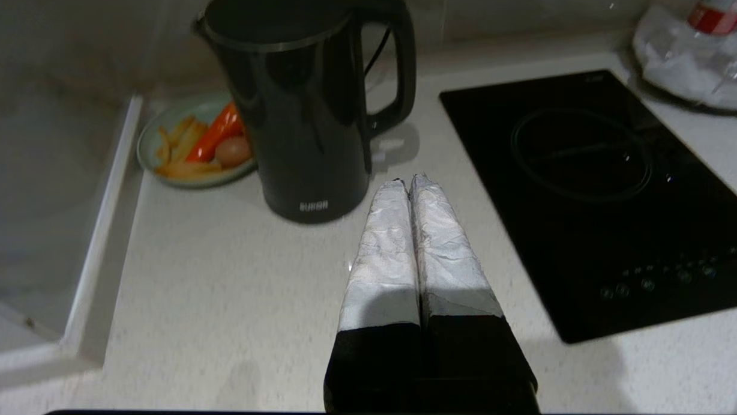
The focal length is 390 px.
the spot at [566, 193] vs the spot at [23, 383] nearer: the spot at [23, 383]
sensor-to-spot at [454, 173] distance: 54 centimetres
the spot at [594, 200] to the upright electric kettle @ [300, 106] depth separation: 13 centimetres
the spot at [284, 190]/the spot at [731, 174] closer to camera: the spot at [284, 190]
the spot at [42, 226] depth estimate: 36 centimetres
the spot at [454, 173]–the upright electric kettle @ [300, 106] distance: 26 centimetres
